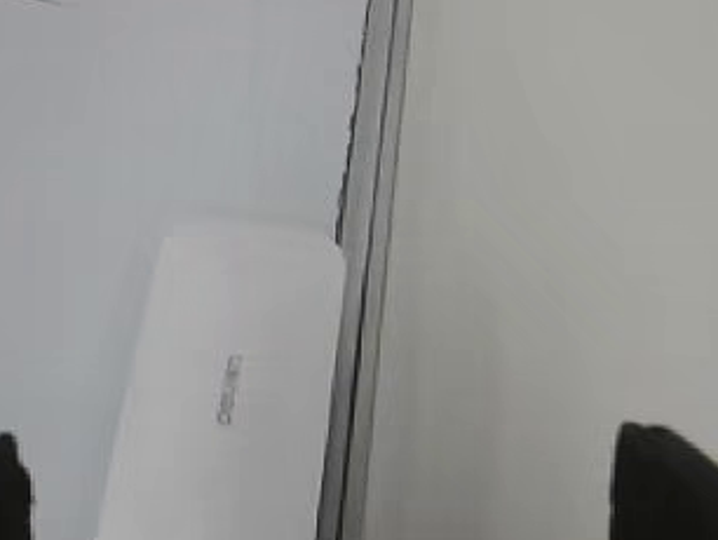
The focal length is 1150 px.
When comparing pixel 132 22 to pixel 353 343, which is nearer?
pixel 353 343

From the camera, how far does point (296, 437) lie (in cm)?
35.2

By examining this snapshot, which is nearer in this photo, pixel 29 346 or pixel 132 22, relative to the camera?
pixel 29 346

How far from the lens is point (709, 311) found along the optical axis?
41.4 centimetres

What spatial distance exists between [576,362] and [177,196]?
15.3 centimetres

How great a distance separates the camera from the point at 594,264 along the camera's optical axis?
0.422m

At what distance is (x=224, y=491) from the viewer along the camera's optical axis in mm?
340

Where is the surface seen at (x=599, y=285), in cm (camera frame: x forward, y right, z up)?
(41.7, 8.6, -0.5)

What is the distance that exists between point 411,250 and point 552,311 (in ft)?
0.180

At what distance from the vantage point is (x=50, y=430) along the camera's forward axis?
1.200 feet

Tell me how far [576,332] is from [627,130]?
0.096 metres

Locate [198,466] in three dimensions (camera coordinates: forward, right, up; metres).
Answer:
(0.345, -0.048, -0.059)

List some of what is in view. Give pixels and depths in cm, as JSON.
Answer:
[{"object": "eraser", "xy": [224, 433], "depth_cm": 35.2}]

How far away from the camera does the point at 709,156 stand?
1.482ft

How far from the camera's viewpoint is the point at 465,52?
473 millimetres

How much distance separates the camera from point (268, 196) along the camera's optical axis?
1.367 feet

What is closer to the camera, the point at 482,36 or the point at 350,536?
the point at 350,536

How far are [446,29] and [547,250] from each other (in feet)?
0.369
